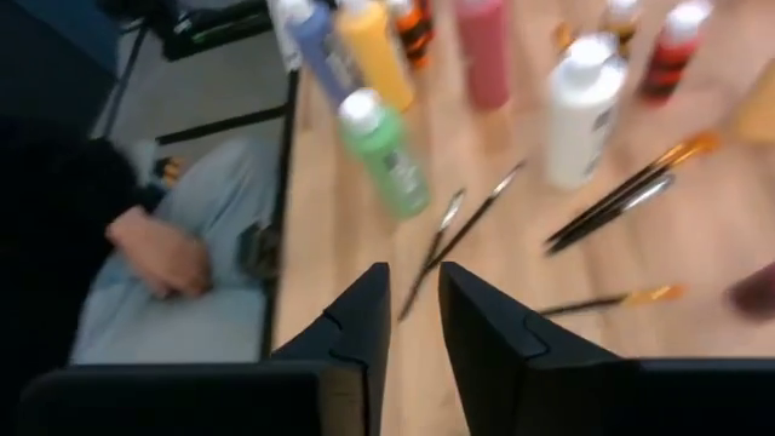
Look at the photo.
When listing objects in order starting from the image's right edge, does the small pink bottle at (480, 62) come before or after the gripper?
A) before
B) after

A) before

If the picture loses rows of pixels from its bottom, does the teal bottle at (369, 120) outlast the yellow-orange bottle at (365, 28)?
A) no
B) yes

A) no

